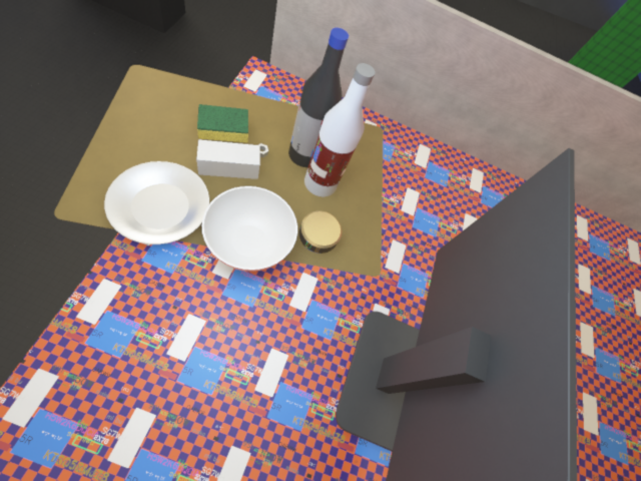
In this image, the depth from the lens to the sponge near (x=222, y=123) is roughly 767 millimeters.
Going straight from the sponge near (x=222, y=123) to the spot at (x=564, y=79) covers 859 millimeters.
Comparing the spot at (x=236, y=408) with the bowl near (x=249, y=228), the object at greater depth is the bowl near (x=249, y=228).
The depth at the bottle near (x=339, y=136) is 621 millimeters.
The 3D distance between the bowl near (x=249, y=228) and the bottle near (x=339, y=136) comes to 252 millimeters.
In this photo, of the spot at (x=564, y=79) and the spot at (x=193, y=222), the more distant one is the spot at (x=564, y=79).
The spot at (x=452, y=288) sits 568 millimeters from the camera.
